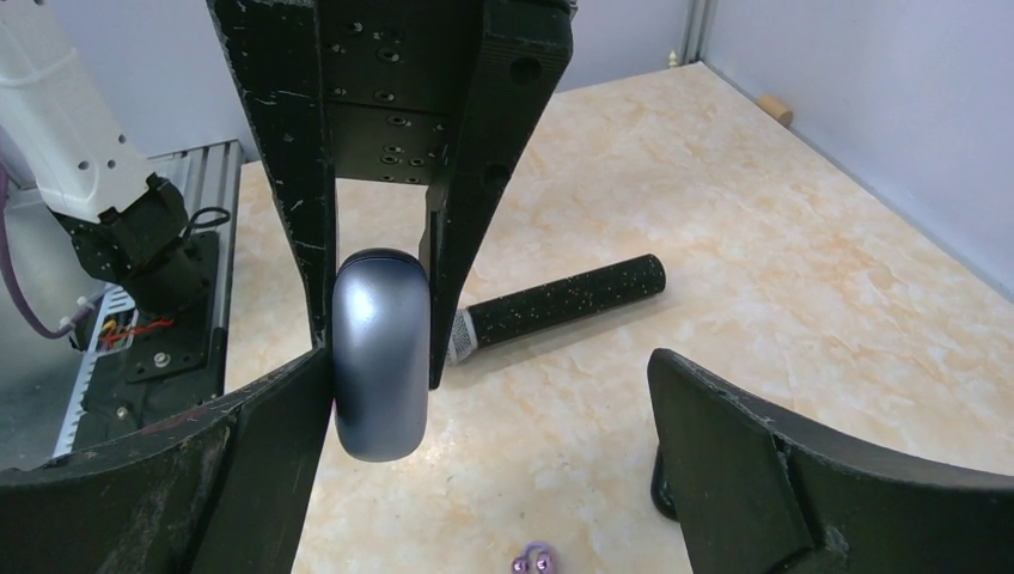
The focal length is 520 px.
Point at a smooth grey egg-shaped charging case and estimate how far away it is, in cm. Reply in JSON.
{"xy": [382, 286], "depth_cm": 13.8}
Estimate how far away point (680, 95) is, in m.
0.75
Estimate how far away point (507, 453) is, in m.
0.40
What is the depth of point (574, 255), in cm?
54.5
